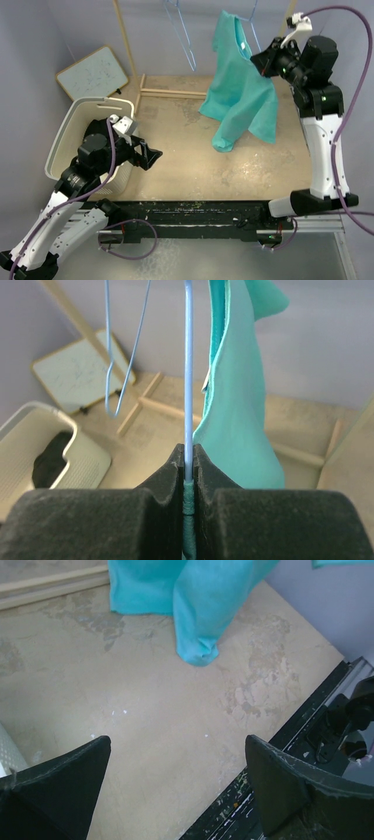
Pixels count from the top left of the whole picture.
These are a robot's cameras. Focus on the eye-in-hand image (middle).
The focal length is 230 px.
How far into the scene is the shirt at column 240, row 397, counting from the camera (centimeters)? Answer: 21 cm
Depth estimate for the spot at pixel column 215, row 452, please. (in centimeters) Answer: 18 cm
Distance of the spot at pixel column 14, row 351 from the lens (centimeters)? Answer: 73 cm
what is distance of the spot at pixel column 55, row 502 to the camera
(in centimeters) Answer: 3 cm
